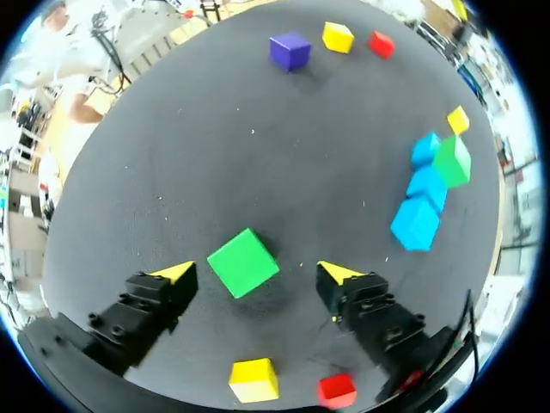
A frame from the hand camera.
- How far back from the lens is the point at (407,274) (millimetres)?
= 116
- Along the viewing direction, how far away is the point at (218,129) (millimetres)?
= 142
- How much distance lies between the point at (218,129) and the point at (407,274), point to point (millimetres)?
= 215
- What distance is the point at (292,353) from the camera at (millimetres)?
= 109
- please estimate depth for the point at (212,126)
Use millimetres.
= 143
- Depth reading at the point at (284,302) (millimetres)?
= 118
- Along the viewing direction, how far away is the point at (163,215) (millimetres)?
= 132
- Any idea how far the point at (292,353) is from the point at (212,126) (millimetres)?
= 205
